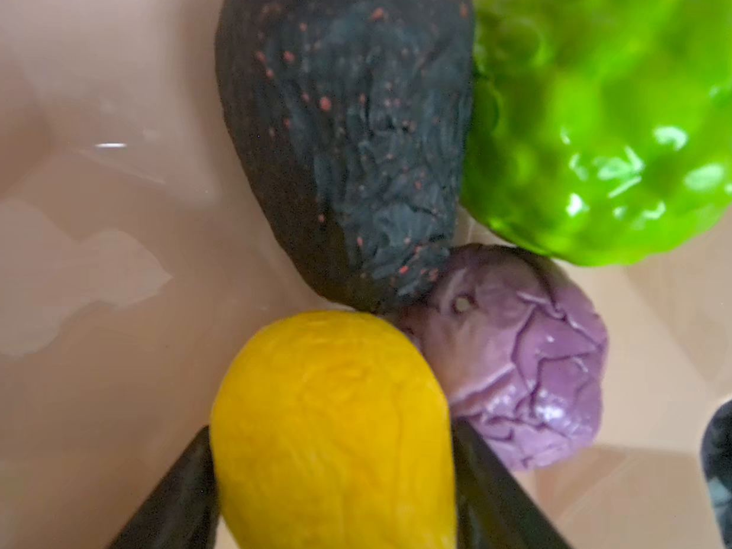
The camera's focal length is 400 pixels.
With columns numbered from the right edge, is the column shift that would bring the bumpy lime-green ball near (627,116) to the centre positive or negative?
positive
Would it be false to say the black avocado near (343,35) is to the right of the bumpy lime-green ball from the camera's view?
yes
